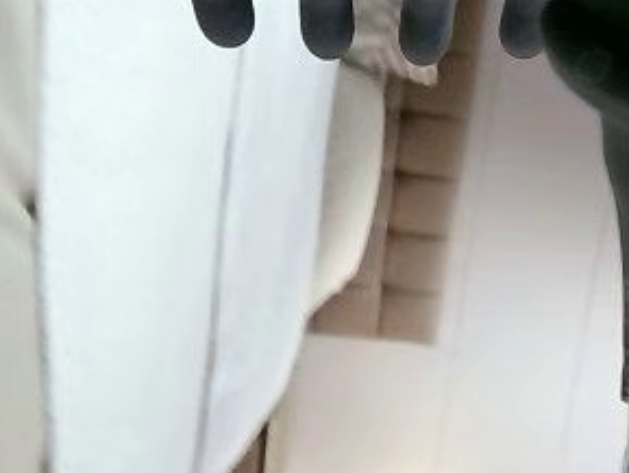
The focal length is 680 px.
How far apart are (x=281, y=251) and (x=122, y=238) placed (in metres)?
0.474

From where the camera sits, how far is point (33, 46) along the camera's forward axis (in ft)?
1.488

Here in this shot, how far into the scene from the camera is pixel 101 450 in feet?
2.203

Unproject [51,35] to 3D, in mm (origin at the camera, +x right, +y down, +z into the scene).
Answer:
(-179, -138, 469)

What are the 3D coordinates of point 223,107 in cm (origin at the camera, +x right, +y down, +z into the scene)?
(-10.8, -15.5, 81.0)

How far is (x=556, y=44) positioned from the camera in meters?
0.064

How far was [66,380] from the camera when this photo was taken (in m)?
0.581

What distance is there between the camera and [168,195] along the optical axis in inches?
27.83

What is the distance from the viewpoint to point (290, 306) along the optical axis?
1.223 metres

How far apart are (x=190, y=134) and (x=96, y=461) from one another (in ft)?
1.089

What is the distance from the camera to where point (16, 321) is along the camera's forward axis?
498 mm

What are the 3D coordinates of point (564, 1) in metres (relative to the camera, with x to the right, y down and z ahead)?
(0.025, -0.023, 0.063)

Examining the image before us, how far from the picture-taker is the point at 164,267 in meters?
0.730

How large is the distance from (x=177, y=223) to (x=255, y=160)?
0.658 ft

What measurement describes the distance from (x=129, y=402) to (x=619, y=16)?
2.345 feet

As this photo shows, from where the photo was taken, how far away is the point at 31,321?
1.692 ft
